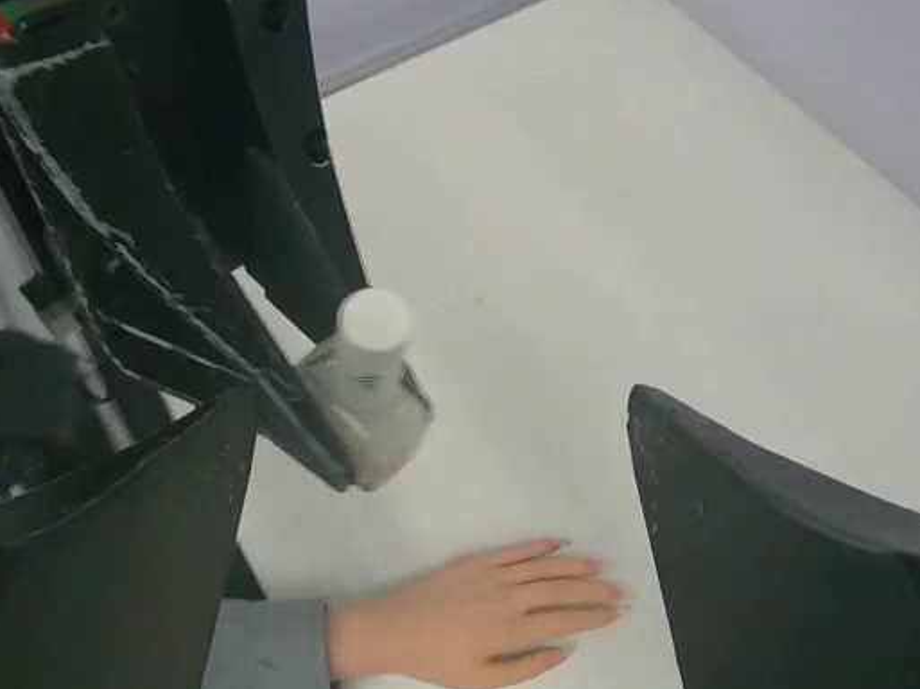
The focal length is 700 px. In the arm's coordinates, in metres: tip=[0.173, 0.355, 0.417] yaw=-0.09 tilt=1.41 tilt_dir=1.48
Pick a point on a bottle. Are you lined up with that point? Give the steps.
Bottle: at (355, 374)
Where the gripper would land if it went straight down: (437, 621)
Error right in the picture ≈ -0.019 m
Error up in the picture ≈ 0.006 m
Picture right, in the arm's axes = (cos(yaw), sin(yaw)) = (cos(-0.09), sin(-0.09)) = (0.996, -0.090)
Picture up, in the arm's axes = (-sin(yaw), cos(yaw)) = (0.090, 0.996)
Move = error right * picture right + error up * picture up = -0.019 * (0.996, -0.090) + 0.006 * (0.090, 0.996) = (-0.018, 0.008) m
New position = tip + move = (0.173, 0.355) + (-0.018, 0.008) = (0.155, 0.363) m
Distance to move = sqrt((-0.018)^2 + 0.008^2) = 0.01970 m
Lined up (within 0.02 m)? 0.01970 < 0.02, so yes
